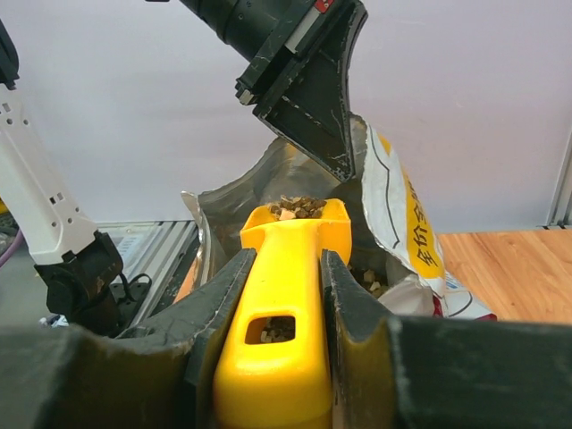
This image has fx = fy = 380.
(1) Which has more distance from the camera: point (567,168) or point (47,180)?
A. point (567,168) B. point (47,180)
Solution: A.
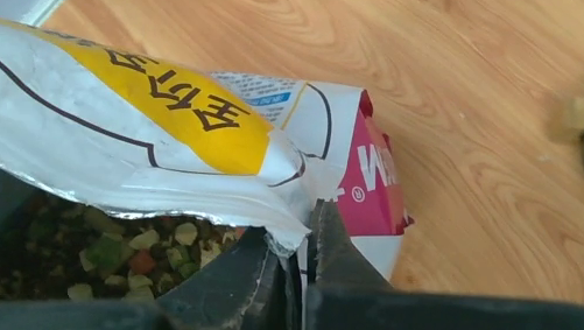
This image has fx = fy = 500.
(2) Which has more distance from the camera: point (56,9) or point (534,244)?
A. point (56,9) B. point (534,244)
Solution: A.
